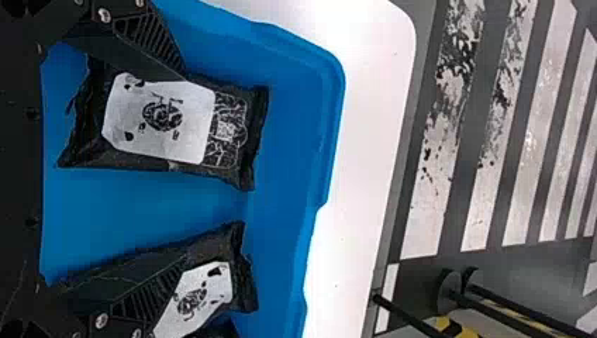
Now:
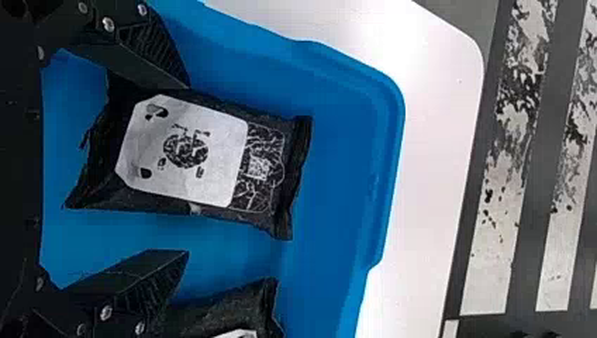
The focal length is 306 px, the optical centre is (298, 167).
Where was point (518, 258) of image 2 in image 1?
[450, 208]
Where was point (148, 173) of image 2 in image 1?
[131, 136]
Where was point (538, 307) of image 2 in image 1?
[463, 248]
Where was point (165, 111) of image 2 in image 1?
[142, 82]
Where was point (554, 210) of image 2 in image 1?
[480, 166]
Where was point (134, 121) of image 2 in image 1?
[115, 91]
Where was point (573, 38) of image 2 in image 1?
[505, 8]
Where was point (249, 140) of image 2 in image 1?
[217, 107]
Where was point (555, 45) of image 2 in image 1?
[489, 14]
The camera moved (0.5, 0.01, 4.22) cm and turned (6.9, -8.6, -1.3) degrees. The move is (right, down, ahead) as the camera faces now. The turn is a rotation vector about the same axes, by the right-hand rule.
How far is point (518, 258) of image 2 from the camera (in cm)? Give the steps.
Match in image 1: (450, 208)
Lens distortion: small
Without the rotation = (450, 208) rotated by (-6.9, 8.6, 1.3) degrees = (516, 257)
Disparity in x = 516 - 518 = -2 px, too small to triangulate
Depth ≈ 176.5 cm
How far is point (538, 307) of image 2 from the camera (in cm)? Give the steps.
Match in image 1: (463, 248)
Lens distortion: small
Without the rotation = (463, 248) rotated by (-6.9, 8.6, 1.3) degrees = (535, 305)
Disparity in x = 535 - 538 = -3 px, too small to triangulate
Depth ≈ 188.9 cm
